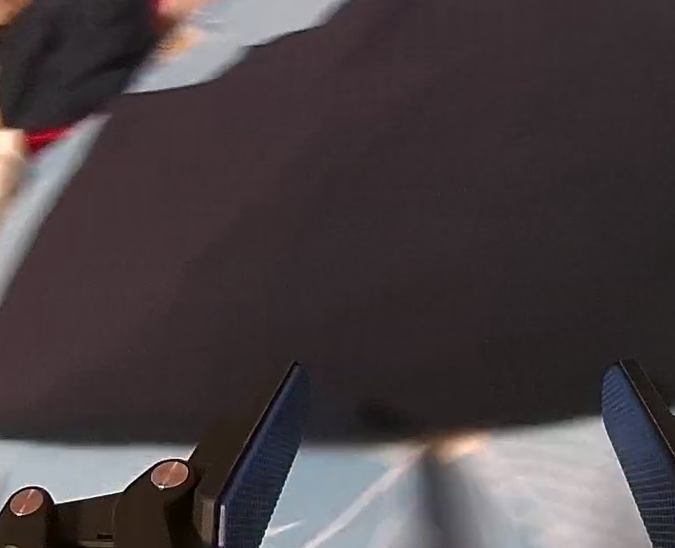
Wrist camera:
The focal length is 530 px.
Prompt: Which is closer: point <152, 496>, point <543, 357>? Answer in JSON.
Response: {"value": "point <152, 496>"}

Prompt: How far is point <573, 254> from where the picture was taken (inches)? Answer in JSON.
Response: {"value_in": 5.9}

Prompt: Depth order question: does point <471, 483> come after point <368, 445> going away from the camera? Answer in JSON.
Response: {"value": false}

